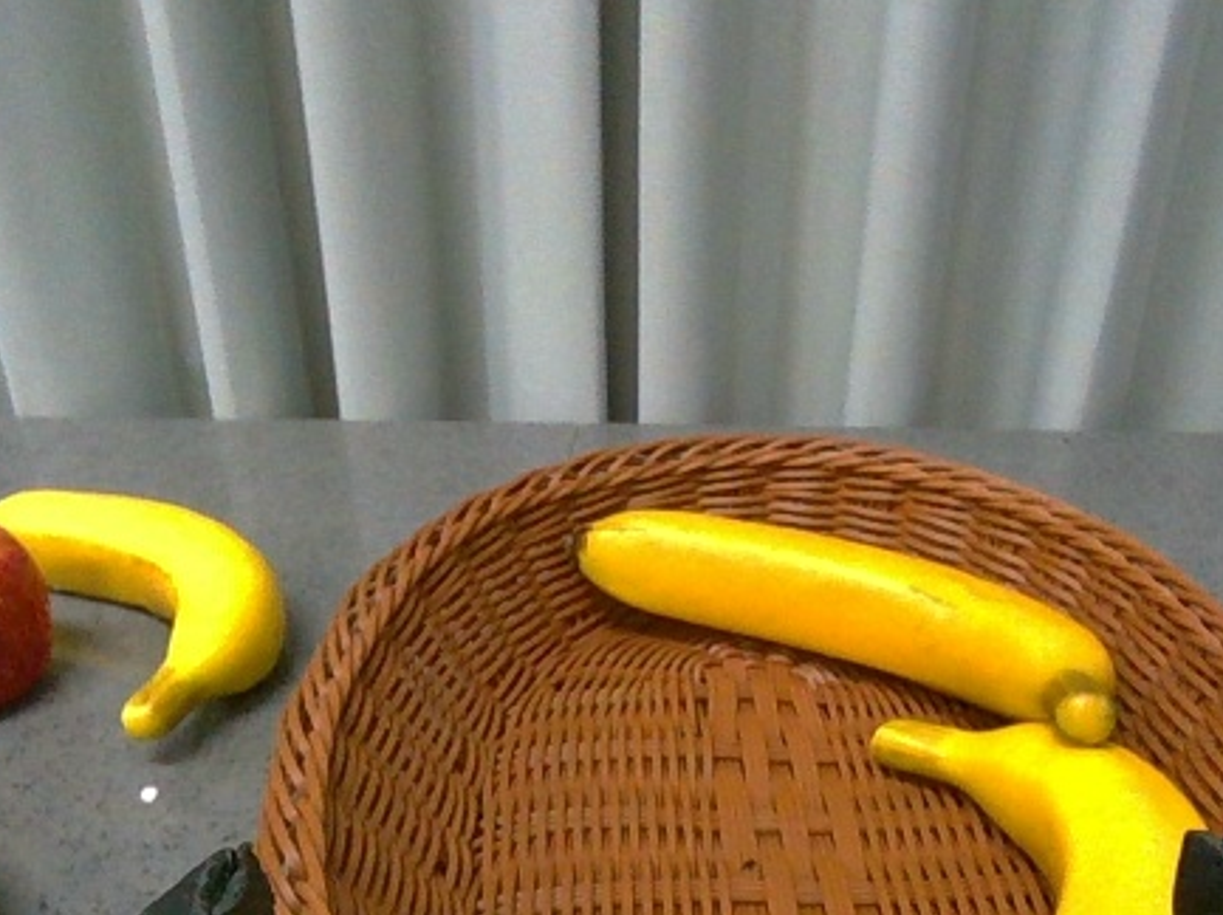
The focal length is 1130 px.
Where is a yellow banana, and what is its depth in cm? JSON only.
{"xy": [956, 631], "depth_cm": 34.6}
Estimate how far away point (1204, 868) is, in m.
0.10
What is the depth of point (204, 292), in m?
0.60
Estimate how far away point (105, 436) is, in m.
0.62
